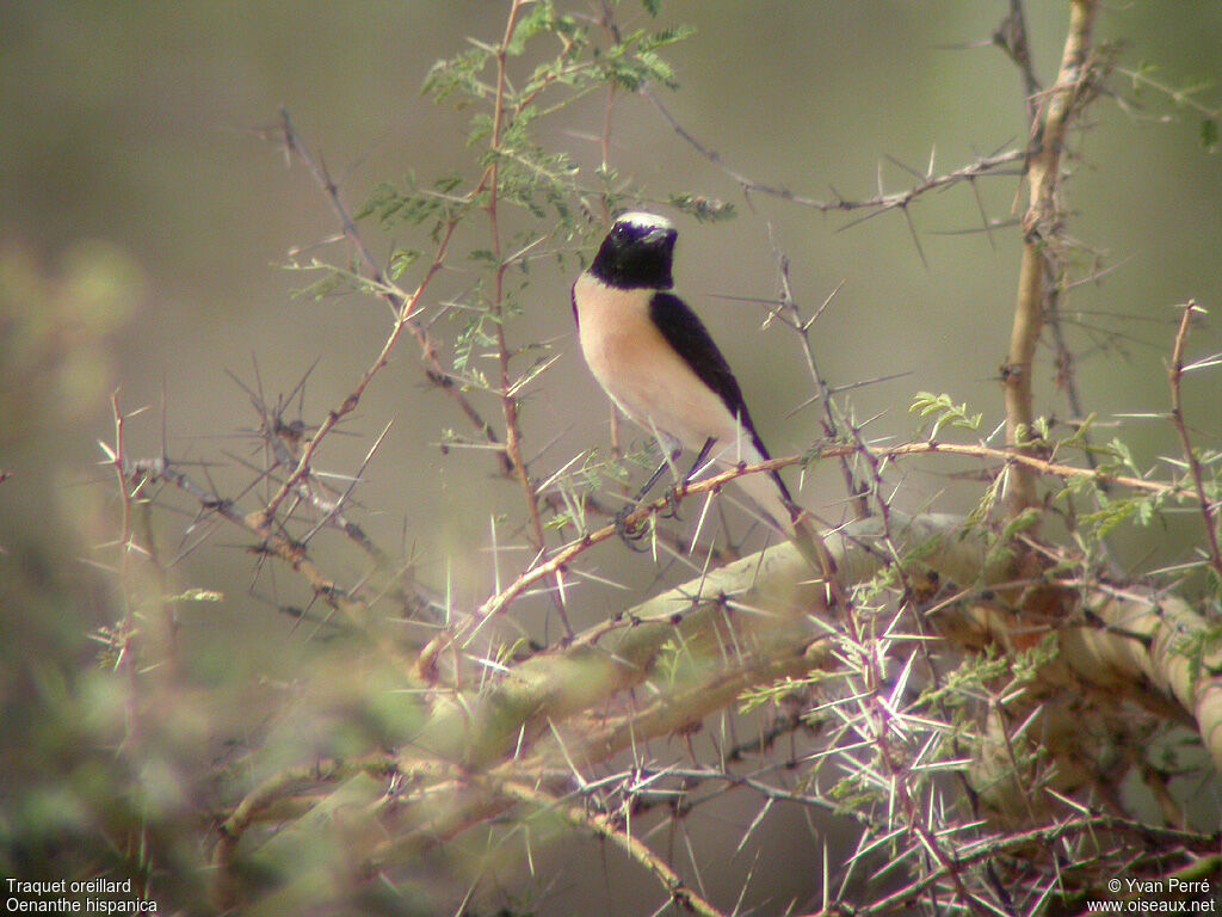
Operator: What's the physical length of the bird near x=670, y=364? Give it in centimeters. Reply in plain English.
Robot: Measured end to end, the bird near x=670, y=364 is approximately 14.3 cm.
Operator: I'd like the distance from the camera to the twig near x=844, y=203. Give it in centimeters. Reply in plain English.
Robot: Measured from the camera, the twig near x=844, y=203 is 44.4 cm away.
